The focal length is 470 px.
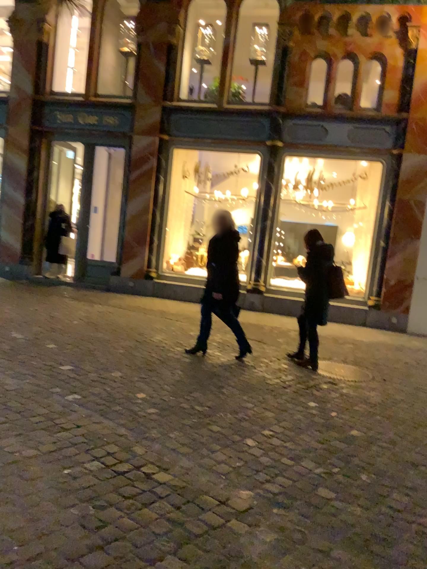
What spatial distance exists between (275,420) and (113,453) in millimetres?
1259

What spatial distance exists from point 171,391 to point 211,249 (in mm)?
1600

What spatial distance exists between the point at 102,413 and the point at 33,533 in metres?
1.32

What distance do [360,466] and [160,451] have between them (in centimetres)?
120

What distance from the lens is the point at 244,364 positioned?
4.74m

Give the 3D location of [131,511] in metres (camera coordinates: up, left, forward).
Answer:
(-1.06, 0.37, 2.14)

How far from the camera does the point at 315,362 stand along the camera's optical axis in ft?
16.3

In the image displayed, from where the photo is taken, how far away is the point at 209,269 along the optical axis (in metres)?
4.80

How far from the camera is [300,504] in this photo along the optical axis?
2.38 m

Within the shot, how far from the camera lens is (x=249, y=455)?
2.84m

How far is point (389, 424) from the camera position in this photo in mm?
3537

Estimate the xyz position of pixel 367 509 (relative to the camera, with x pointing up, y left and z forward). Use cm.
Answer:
(-117, -78, 239)

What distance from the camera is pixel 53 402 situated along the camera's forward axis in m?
3.32

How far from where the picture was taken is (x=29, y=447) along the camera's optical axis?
263cm

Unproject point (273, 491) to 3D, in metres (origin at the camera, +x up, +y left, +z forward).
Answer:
(-1.11, -0.32, 2.47)

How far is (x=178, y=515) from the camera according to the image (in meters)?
2.16

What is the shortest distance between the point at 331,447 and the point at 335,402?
89 centimetres
